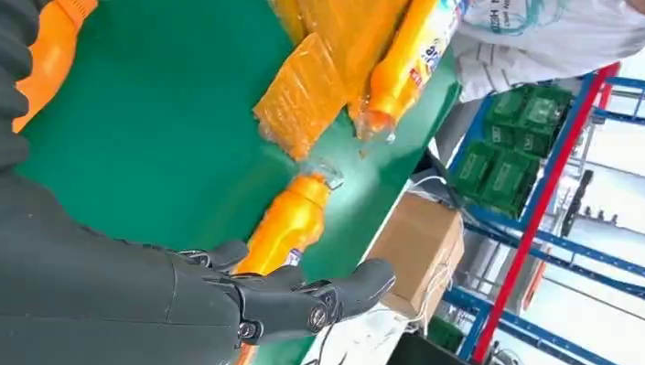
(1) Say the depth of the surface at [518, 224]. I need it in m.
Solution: 2.30 m
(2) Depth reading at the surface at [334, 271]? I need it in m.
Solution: 0.72 m
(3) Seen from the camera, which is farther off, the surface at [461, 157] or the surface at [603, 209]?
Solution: the surface at [603, 209]
